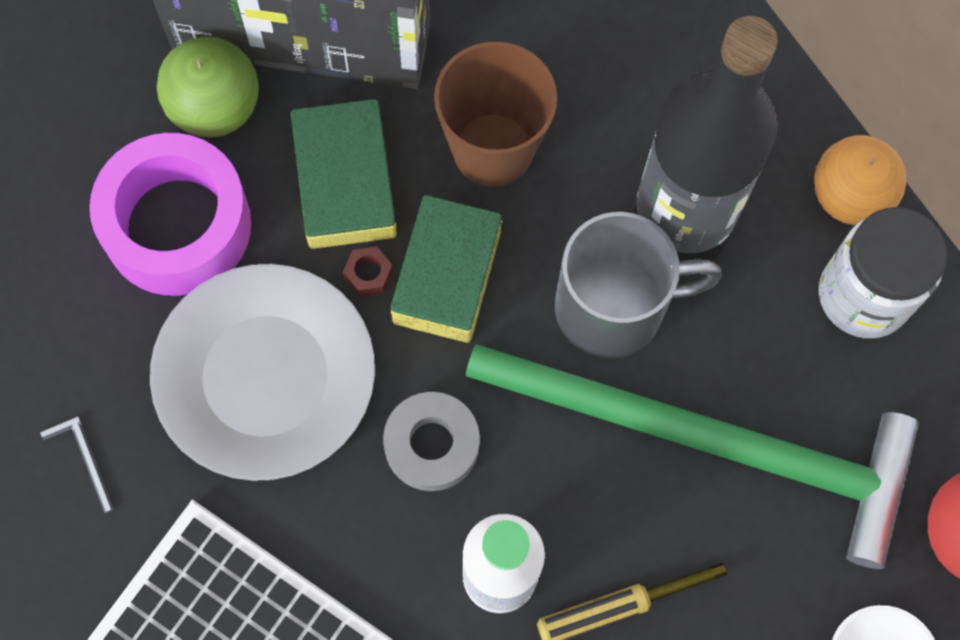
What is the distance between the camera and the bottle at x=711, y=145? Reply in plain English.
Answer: Relative to the camera, the bottle at x=711, y=145 sits at a depth of 96.5 centimetres.
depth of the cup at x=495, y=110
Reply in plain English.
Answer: The depth at the cup at x=495, y=110 is 118.8 centimetres.
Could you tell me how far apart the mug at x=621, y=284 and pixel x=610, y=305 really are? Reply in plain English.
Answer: The segment joining the mug at x=621, y=284 and pixel x=610, y=305 has a length of 1.9 centimetres.
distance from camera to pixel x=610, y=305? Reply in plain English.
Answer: Seen from the camera, pixel x=610, y=305 lies at a depth of 114.8 centimetres.
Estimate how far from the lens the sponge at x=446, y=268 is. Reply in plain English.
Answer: The range from the camera to the sponge at x=446, y=268 is 112.1 centimetres.
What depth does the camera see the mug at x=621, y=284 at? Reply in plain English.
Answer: The depth of the mug at x=621, y=284 is 115.3 centimetres.
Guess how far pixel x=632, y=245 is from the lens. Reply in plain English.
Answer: From the lens, pixel x=632, y=245 is about 112.5 centimetres away.
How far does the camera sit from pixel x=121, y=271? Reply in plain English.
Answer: The range from the camera to pixel x=121, y=271 is 114.2 centimetres.
